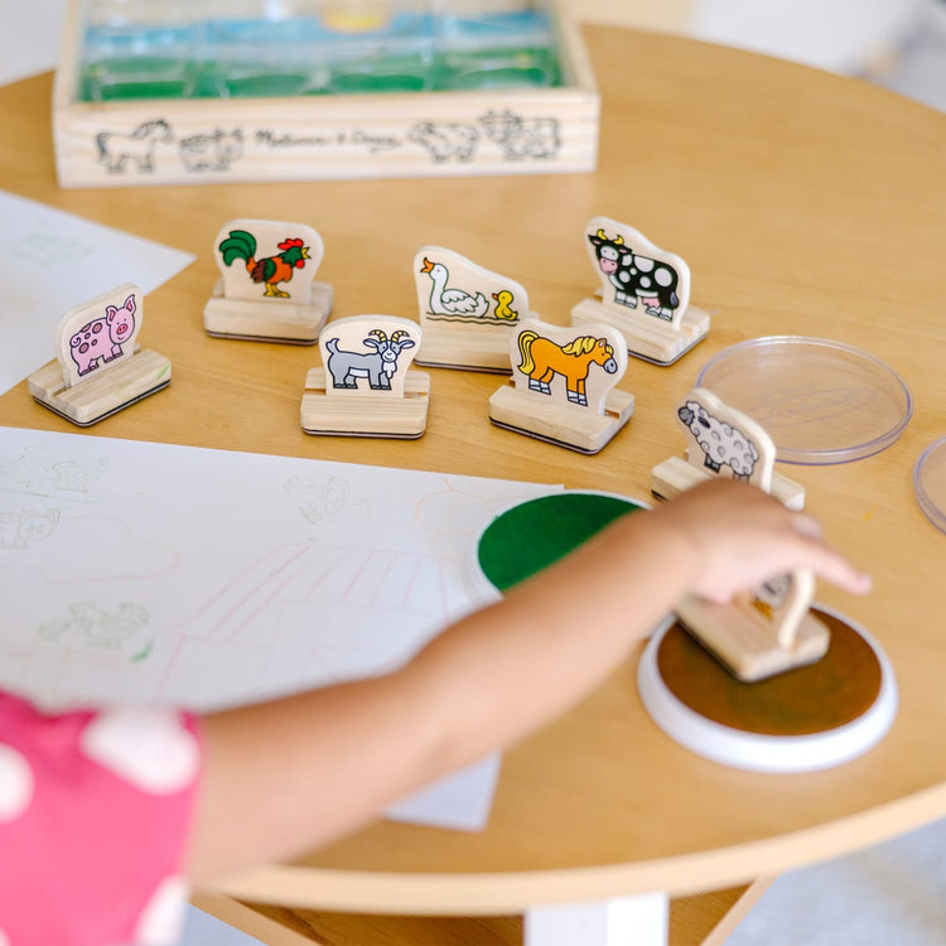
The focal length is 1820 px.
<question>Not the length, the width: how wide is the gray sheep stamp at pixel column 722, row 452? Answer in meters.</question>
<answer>That'd be about 0.051 m.</answer>
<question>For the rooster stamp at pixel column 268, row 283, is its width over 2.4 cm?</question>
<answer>Yep.</answer>
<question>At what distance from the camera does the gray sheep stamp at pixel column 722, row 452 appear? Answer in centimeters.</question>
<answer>Somewhere near 64.5 cm.</answer>
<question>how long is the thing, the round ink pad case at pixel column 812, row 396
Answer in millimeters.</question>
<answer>That's around 83 mm.</answer>
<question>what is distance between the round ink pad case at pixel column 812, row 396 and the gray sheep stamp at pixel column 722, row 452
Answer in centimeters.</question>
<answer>My estimate is 9.4 cm.</answer>
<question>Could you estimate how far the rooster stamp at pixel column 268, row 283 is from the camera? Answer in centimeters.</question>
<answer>Depth: 75.8 cm.</answer>
